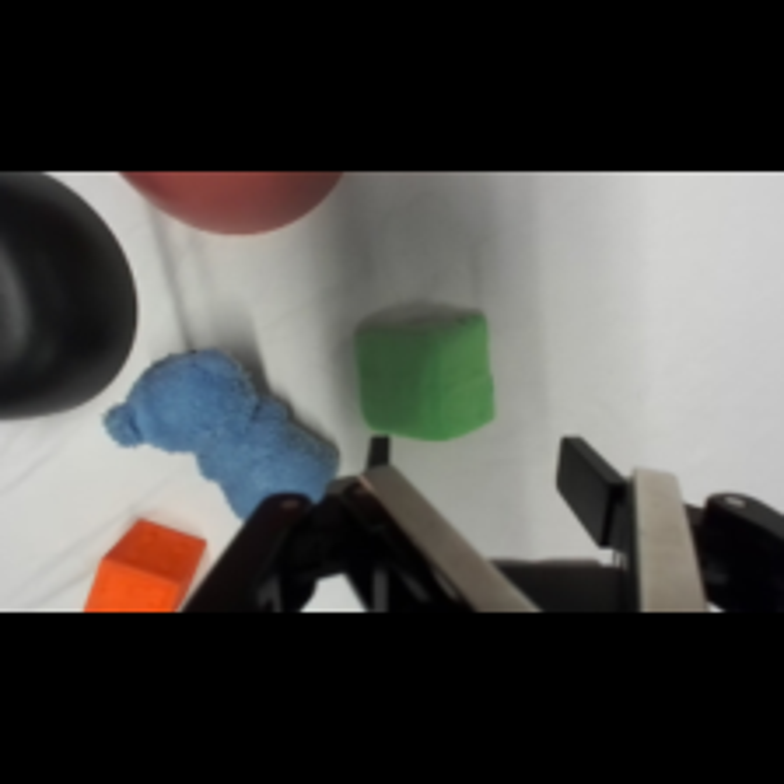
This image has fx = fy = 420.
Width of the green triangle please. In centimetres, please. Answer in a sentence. The true width of the green triangle is 9.5 cm.
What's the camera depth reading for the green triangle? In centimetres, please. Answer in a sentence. From the lens, the green triangle is about 27.7 cm away.
